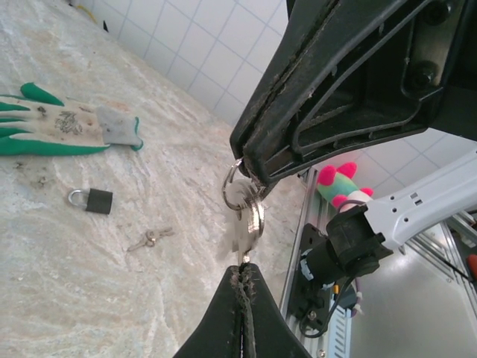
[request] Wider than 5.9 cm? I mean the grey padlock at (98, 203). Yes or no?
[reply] no
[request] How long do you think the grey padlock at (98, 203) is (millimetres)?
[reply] It's about 51 mm long.
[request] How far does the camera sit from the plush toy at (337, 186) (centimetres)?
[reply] Roughly 64.4 cm from the viewpoint.
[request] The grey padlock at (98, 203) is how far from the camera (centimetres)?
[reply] The camera is 36.7 cm from the grey padlock at (98, 203).
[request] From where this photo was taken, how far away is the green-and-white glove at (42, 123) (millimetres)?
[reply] 385 mm or so.
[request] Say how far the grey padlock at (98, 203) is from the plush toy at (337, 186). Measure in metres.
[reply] I'd say 0.483 m.
